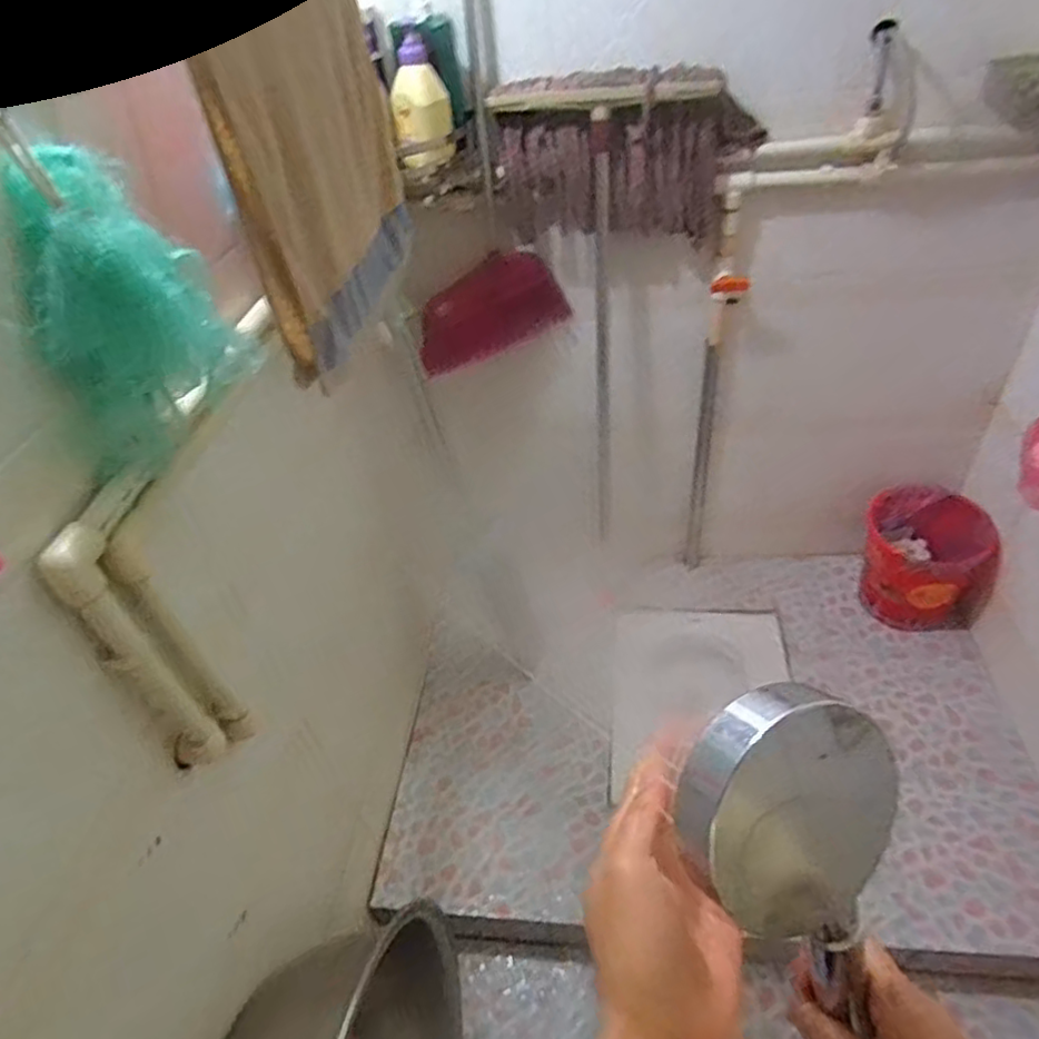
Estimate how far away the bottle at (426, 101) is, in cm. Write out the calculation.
Edge pixels: (406, 33), (433, 170)
Physical size ≈ 21.7 cm
Size in the image = √((433 - 406)² + (170 - 33)²) = 140 px
Focal length ≈ 690 px
Distance from the camera = focal length · physical size / size in the image = 690 · 21.7 / 140 = 107.0 cm
